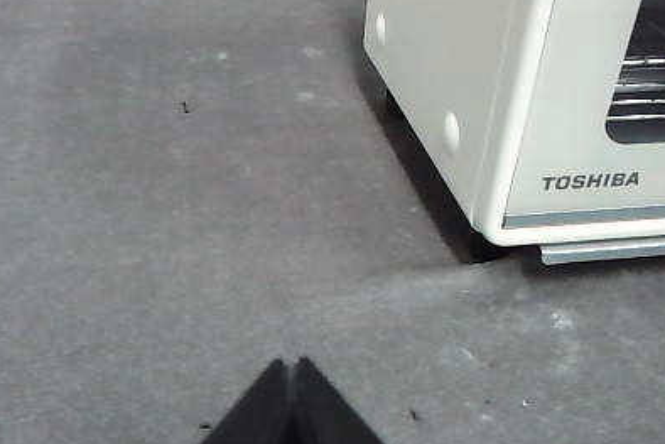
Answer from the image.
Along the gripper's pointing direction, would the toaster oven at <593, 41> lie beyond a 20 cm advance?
No
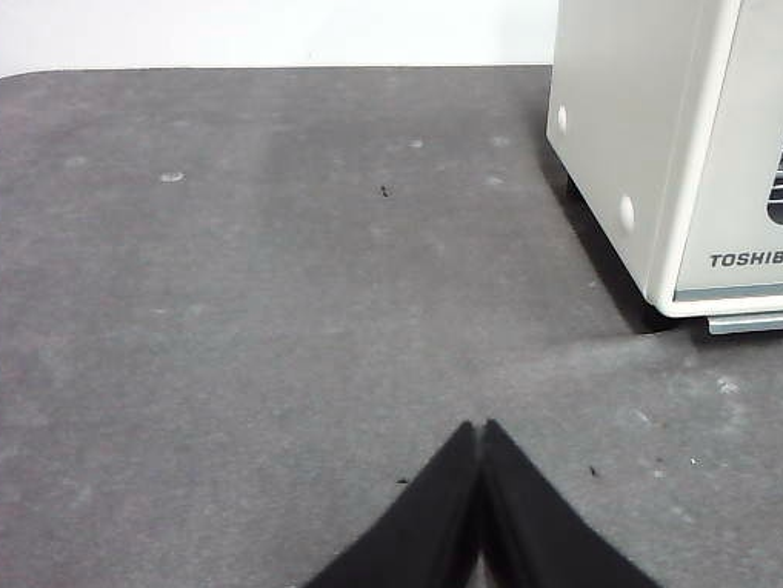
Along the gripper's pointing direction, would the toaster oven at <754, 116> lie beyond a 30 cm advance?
No
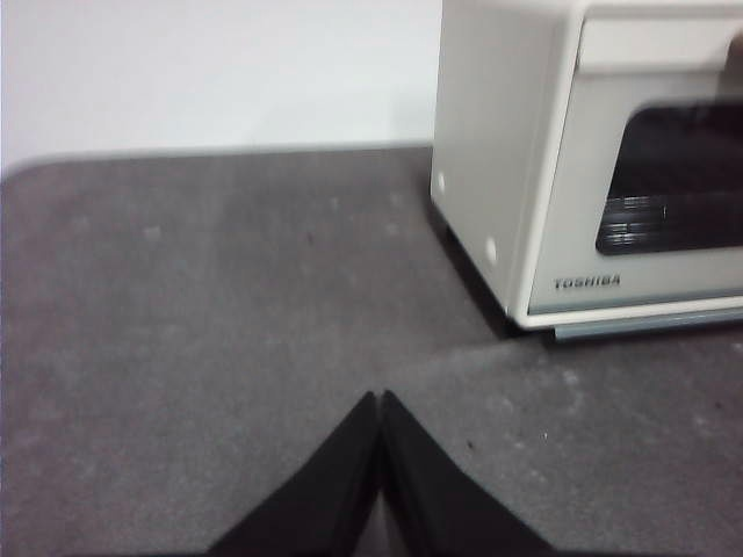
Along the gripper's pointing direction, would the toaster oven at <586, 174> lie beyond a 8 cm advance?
Yes
